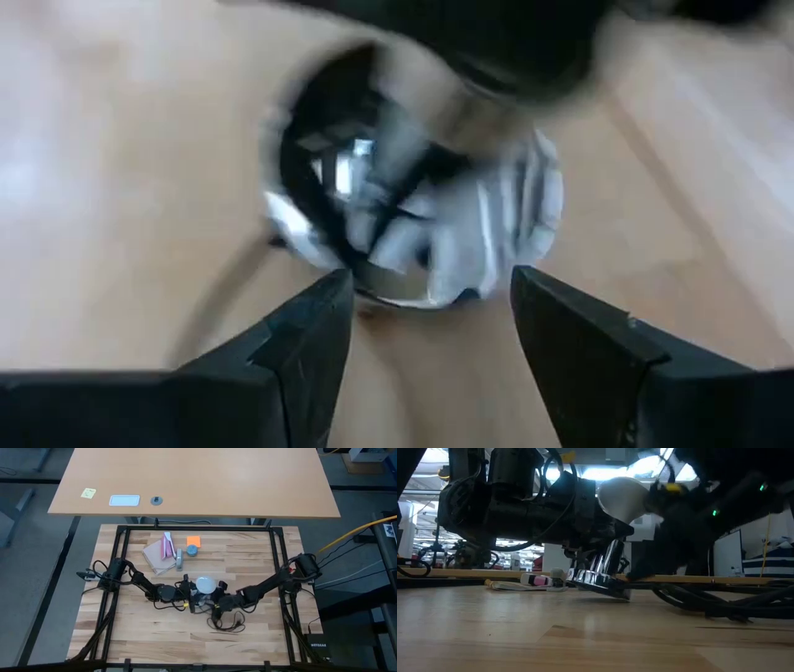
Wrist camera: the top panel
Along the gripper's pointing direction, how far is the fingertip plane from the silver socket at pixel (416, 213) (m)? 0.020 m forward.
